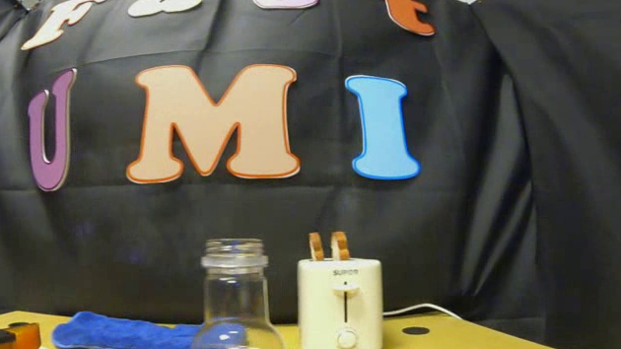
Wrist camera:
What depth does the camera see pixel (253, 154) at?
=> I'd say 71.8 cm.
pixel (128, 61) further than 40 cm from cam
=> yes
Who's closer to the camera, pixel (335, 276) or pixel (119, 35)?
=> Pixel (335, 276) is the nearer one.
Checking: how far is pixel (413, 150) from my camera right now?
=> That's 78.6 cm.
What depth does the camera see pixel (196, 28) at?
=> That's 80.2 cm.
Depth of pixel (520, 178) from the viewer?
=> Its depth is about 73.2 cm.
